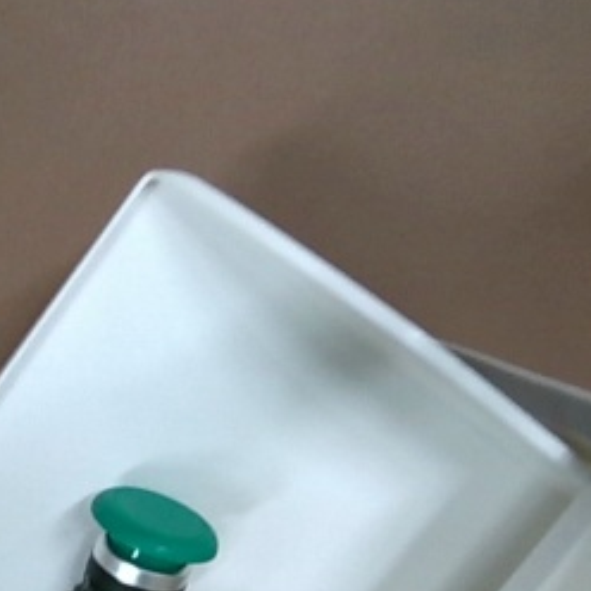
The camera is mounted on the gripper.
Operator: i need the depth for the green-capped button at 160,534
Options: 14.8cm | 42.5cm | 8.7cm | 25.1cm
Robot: 25.1cm
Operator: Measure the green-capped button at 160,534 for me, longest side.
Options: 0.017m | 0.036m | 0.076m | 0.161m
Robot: 0.036m
